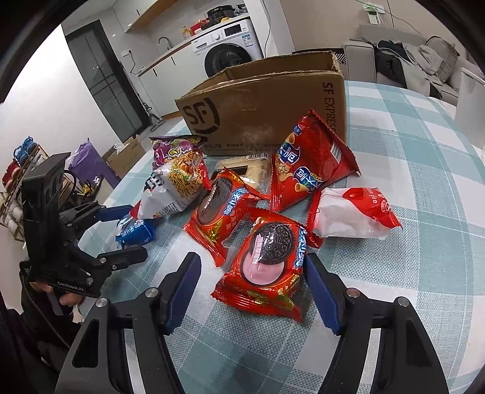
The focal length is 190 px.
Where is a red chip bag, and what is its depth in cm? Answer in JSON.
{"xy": [219, 216], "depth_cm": 14.3}
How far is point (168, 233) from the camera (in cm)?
19.6
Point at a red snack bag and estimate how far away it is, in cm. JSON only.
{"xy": [312, 159], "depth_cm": 14.4}
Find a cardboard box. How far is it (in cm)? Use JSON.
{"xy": [246, 108], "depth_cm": 17.6}
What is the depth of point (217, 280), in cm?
14.5
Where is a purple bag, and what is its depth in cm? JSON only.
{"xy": [95, 166], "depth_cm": 100.3}
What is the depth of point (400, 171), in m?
0.153
